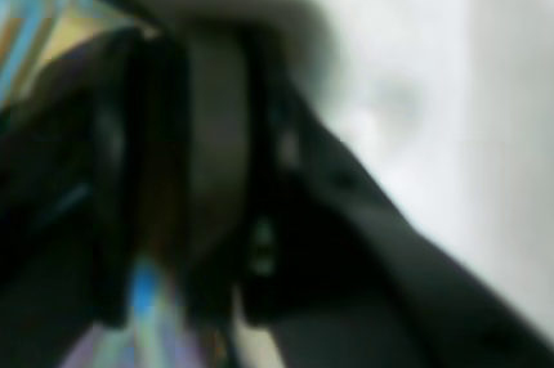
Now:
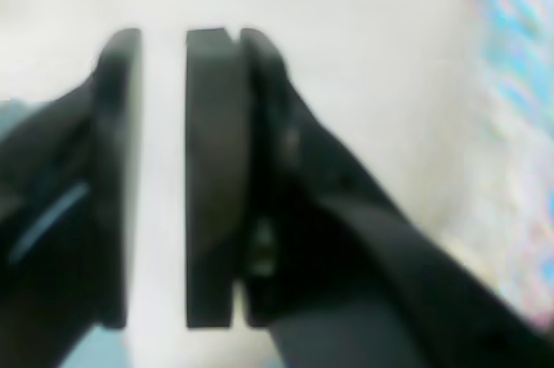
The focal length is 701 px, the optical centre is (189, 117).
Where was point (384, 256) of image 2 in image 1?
on the gripper
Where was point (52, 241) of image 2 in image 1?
on the gripper
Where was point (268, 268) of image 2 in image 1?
on the gripper
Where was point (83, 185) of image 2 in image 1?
on the gripper
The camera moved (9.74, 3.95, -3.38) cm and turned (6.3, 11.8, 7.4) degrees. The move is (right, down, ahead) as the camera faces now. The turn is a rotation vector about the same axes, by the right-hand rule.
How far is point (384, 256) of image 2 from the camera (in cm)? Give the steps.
Same point in image 1: it moves with the camera, so can't triangulate
Estimated depth ~ 7.3 cm
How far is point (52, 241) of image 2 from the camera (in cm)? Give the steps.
Same point in image 1: it moves with the camera, so can't triangulate
Estimated depth ~ 8.8 cm
